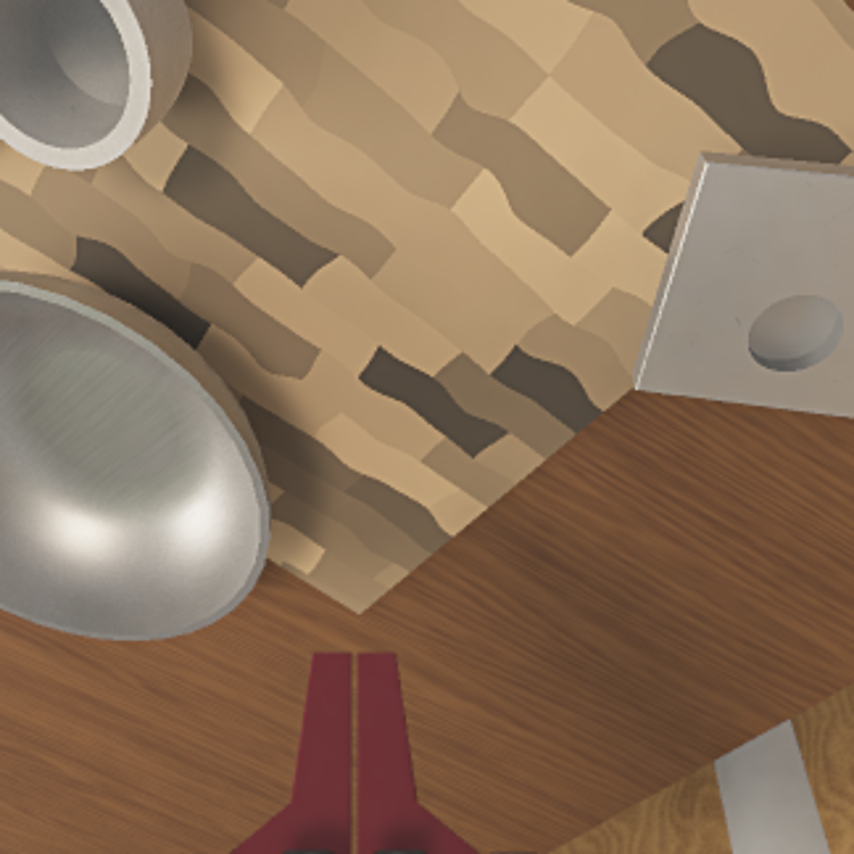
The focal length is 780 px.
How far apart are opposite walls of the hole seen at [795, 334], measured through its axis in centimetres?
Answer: 2
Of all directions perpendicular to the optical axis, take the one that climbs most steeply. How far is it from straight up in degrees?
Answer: 55
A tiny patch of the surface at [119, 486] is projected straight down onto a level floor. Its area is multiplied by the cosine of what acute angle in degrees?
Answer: 2
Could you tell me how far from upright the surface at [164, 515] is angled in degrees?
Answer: 59
